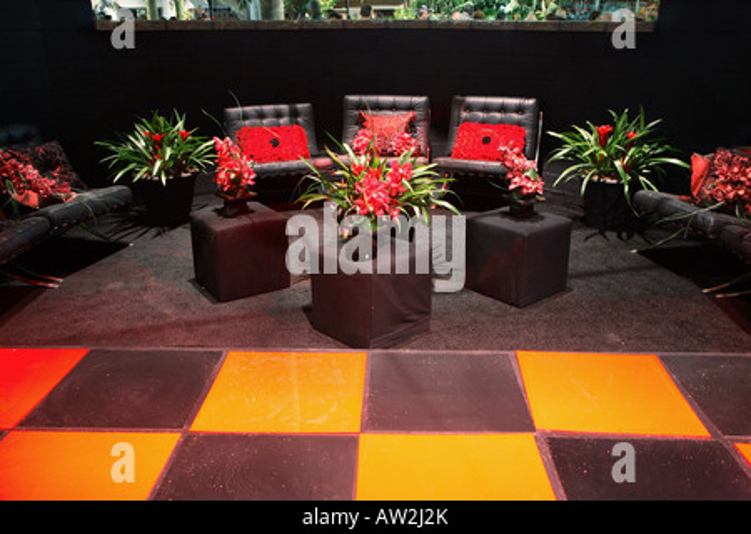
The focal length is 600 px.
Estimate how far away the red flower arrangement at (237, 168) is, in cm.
349.0
